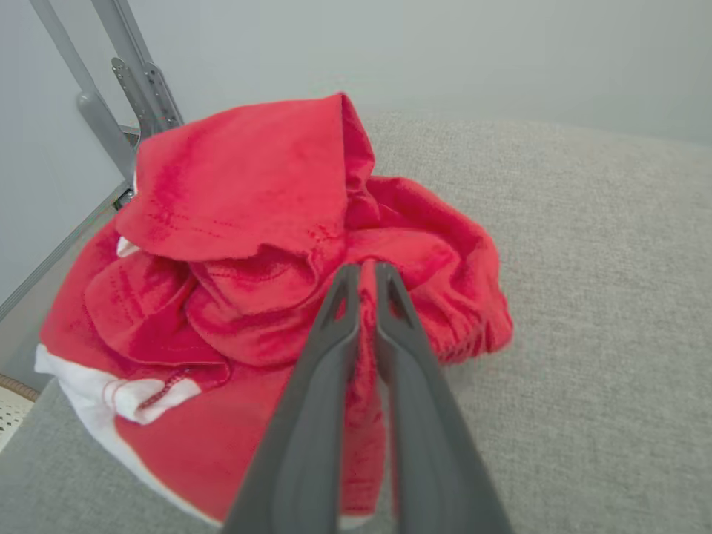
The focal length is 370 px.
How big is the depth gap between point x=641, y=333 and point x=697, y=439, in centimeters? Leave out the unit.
2.6
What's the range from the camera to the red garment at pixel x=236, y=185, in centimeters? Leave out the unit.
14.8
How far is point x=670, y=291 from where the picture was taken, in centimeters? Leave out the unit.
16.4
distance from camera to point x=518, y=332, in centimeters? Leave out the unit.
15.8
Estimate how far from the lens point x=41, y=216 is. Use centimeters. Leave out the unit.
53.0
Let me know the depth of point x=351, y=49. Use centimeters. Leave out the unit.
53.4
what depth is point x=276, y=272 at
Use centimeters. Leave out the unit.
13.7
